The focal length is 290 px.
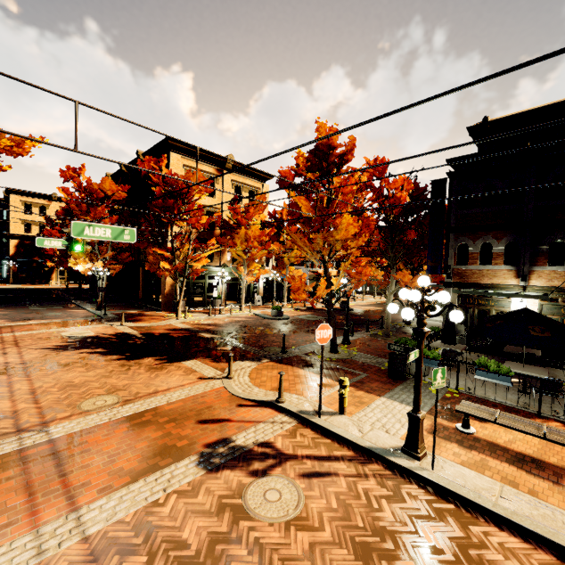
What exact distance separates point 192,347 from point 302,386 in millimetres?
6713

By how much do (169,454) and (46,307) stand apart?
25079mm

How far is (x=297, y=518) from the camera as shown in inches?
175

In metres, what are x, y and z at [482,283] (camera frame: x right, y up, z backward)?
(9.68, -0.06, -13.79)

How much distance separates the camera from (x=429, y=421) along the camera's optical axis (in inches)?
290

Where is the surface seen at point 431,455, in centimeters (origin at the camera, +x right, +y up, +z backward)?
(308, -358, -590)

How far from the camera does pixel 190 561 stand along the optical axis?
12.2ft

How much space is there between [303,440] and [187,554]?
10.5 feet

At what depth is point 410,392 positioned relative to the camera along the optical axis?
9058mm

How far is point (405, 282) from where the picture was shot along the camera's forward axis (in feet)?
50.3

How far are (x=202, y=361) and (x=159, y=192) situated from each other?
12594mm

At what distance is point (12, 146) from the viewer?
44.0ft

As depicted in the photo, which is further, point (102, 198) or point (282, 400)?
point (102, 198)

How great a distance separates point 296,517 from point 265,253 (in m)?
22.2

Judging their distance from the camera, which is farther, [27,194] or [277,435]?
[27,194]

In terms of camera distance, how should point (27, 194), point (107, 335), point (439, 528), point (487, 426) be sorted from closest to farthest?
point (439, 528)
point (487, 426)
point (107, 335)
point (27, 194)

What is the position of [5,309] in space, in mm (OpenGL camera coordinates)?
(-21550, -2109, -22235)

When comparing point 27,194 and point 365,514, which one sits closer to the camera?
point 365,514

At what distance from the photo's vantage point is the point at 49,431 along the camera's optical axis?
21.1ft

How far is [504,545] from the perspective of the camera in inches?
162

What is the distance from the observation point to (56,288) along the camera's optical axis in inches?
1669

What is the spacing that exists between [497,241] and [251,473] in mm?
14623

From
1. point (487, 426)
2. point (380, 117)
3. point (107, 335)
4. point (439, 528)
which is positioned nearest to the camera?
point (380, 117)
